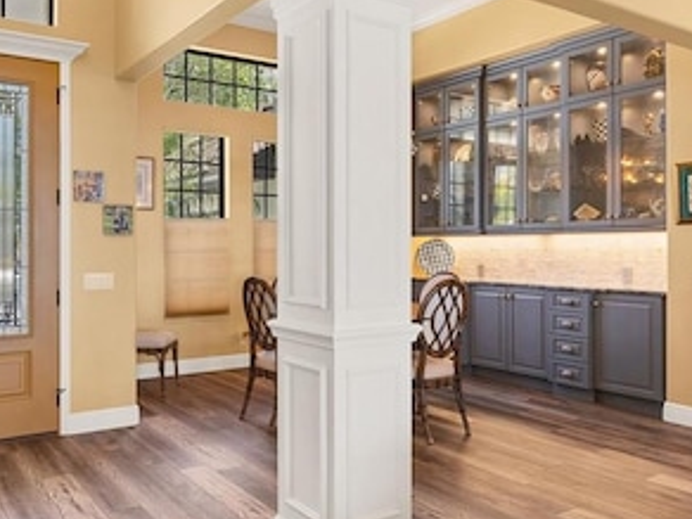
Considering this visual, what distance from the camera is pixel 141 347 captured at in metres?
5.34

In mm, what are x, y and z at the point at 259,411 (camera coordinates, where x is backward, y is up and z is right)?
(-5198, -1214, -728)

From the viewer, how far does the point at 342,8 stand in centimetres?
234

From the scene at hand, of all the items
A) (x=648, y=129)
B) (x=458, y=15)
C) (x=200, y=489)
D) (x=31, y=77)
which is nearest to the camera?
(x=200, y=489)

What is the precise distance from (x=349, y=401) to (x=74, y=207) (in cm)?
287

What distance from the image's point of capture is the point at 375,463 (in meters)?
2.48

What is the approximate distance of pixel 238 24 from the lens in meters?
6.73

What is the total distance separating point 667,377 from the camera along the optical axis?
534 centimetres

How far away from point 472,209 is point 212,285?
274 cm

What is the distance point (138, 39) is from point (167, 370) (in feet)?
11.3

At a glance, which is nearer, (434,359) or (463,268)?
(434,359)

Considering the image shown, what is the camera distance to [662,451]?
4.56 meters

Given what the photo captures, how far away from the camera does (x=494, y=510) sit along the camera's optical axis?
343cm

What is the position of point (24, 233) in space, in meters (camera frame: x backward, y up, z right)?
(-4.15, 0.18, -2.20)

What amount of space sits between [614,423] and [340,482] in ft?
11.4

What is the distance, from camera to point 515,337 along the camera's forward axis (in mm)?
6269

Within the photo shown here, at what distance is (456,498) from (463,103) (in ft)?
14.6

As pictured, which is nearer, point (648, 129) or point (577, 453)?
point (577, 453)

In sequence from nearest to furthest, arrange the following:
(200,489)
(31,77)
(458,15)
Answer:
(200,489) < (31,77) < (458,15)

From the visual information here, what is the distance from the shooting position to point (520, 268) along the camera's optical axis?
685 centimetres

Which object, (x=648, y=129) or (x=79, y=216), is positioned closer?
(x=79, y=216)

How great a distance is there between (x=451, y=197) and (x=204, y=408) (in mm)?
3407

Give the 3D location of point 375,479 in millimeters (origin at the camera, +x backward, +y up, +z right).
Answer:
(-2471, -813, 87)
